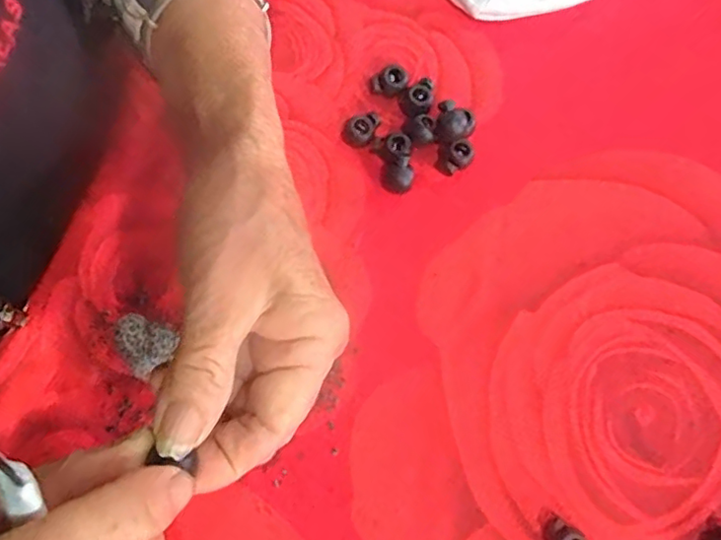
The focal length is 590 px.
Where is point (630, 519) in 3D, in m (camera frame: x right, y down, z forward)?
(0.119, 0.111, 0.268)

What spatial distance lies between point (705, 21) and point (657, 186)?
105mm

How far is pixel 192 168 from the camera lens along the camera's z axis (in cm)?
22.9

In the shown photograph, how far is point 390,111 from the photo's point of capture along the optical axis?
12.38 inches

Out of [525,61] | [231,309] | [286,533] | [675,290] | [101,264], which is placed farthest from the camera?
[525,61]

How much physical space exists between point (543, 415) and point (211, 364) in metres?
0.166

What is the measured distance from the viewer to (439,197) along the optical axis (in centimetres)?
30.7

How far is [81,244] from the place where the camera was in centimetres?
26.9

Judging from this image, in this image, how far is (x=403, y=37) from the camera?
0.325 meters

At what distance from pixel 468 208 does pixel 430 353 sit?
7.8cm

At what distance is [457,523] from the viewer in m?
0.261

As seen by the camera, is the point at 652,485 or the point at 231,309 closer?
the point at 231,309

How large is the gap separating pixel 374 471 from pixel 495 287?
4.17 inches

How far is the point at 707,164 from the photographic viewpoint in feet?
1.054

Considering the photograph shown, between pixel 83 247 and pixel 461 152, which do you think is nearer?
pixel 83 247

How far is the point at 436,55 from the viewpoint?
0.325 metres

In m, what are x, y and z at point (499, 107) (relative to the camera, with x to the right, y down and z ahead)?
(0.072, -0.085, 0.322)

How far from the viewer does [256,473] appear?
0.255m

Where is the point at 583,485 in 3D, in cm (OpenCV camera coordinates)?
(10.0, 9.7, 27.1)

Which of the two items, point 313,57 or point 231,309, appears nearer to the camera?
point 231,309

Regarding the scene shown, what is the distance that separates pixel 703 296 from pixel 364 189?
0.568 ft

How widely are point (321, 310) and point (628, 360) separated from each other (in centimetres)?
16.4

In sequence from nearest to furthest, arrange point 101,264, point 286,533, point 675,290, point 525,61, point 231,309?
point 231,309
point 286,533
point 101,264
point 675,290
point 525,61
